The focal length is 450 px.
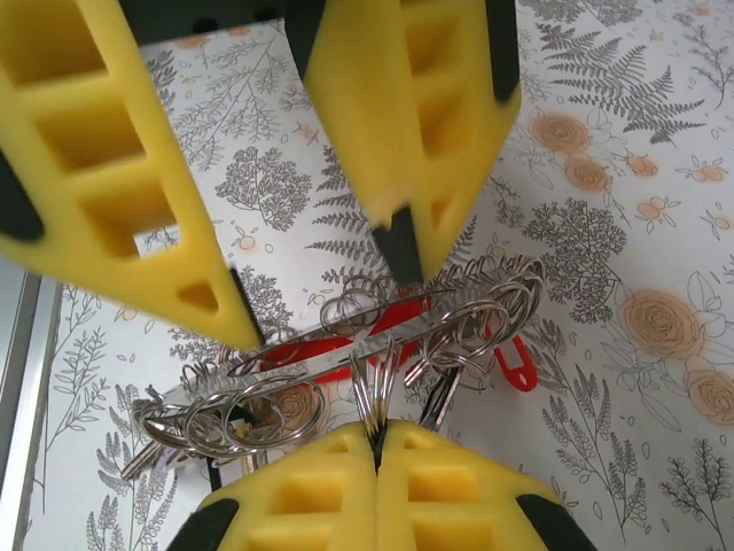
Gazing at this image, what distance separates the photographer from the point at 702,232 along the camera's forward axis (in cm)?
26.4

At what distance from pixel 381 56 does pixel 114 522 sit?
207mm

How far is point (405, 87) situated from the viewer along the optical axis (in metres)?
0.07

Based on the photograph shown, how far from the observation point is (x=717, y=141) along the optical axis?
0.30 m

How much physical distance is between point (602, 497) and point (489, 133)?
0.18 m

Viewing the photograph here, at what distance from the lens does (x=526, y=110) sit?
321 millimetres

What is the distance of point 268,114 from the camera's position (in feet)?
1.04

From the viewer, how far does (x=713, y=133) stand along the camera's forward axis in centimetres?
30.9

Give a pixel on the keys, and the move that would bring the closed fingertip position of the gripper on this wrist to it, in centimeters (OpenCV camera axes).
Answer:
(513,364), offset (6.9, 0.8, 12.6)

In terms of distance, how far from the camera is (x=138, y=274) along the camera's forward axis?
64 millimetres

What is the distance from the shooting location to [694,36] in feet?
1.22

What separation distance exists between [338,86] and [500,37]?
3.3cm

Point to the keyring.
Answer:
(344, 342)

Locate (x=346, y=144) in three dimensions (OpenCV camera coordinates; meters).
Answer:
(-0.005, -0.029, 0.099)

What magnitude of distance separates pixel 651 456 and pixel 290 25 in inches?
8.73

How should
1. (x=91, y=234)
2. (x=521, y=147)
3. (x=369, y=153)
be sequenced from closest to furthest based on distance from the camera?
(x=91, y=234), (x=369, y=153), (x=521, y=147)

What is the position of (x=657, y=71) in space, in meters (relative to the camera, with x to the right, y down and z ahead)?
(0.225, -0.159, 0.347)

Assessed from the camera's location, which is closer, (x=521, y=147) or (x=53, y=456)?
(x=53, y=456)

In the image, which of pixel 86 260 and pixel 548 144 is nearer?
pixel 86 260
